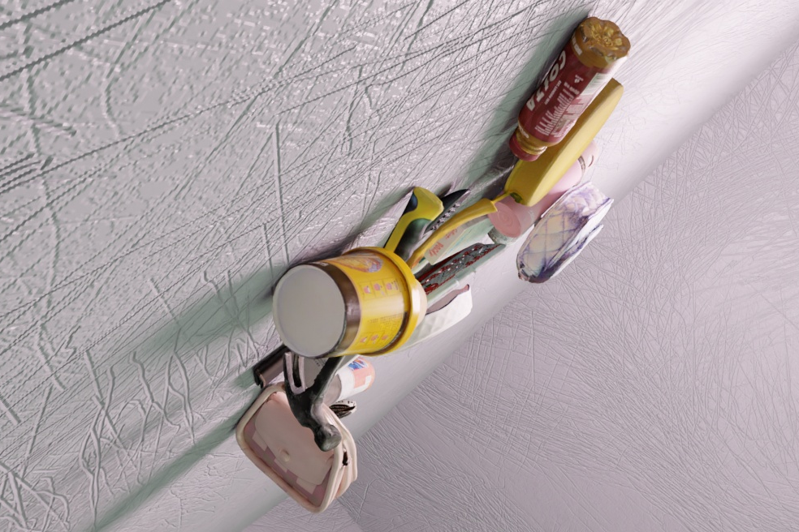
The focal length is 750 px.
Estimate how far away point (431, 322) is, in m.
1.274
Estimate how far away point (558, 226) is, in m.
1.103
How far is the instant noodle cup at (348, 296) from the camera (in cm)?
76.2
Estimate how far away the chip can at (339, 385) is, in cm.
131.1
